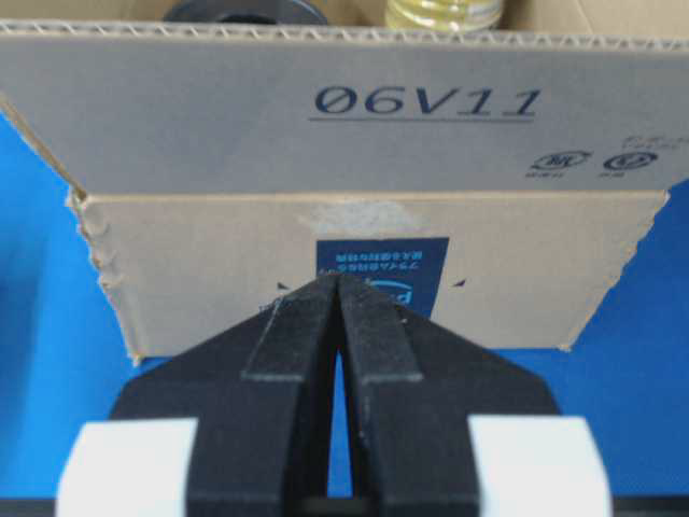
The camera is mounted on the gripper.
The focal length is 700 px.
Prompt: How far is the point at (238, 120) from where the picture was taken? Answer in cm.
Response: 18.3 centimeters.

Prompt: Say which is more distant from the camera: the point at (438, 26) or the point at (504, 479).
Response: The point at (438, 26).

Prompt: Between the point at (438, 26) and the point at (399, 318), what's the distance? Answer in cm.
Response: 30.0 centimeters.

Prompt: Need depth of the point at (399, 318) from the camera. Answer in cm.
Response: 12.7 centimeters.

Prompt: What's the distance from my viewpoint to the point at (185, 357)? Answer in cm.
Response: 10.8 centimeters.

Prompt: Tell me the distance from the camera to the point at (39, 386). Answer in cm.
Response: 29.0 centimeters.

Prompt: Estimate the distance that separates the point at (185, 357) and the point at (504, 479). Answer in cm.
Response: 5.2 centimeters.

Prompt: What's the distance from my viewpoint to the point at (617, 306)? Answer in cm.
Response: 33.0 centimeters.

